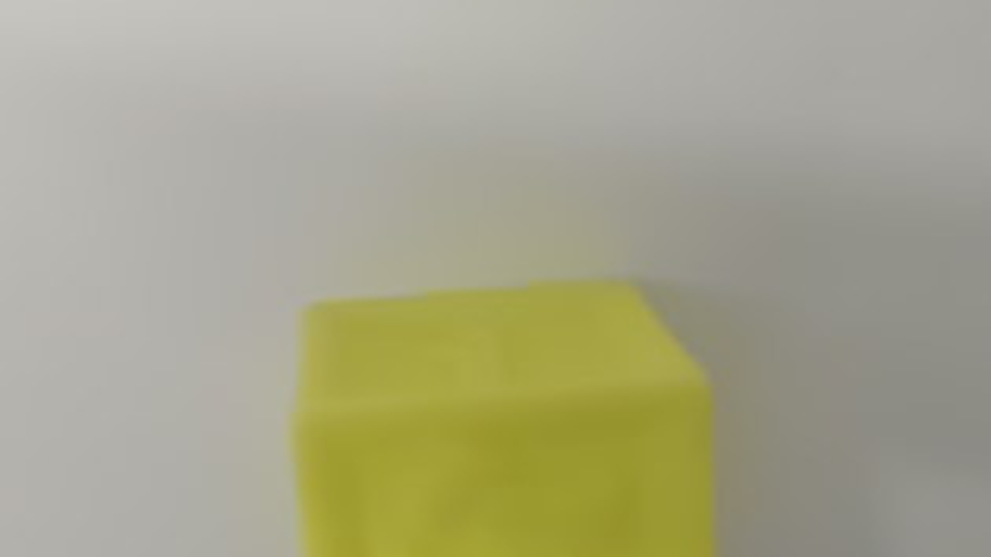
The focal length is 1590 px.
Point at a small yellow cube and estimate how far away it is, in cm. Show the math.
Position in the image: (504, 445)
Edge pixels: (307, 544), (708, 510)
Span in pixels = sqrt((708 - 307)^2 + (544 - 510)^2) = 402 px
Physical span: about 5.4 cm
Distance = focal length * physical span / span in pixels = 1590 * 5.4 / 402 = 21.4 cm
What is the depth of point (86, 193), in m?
0.250
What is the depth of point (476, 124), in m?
0.247
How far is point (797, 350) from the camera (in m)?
0.256
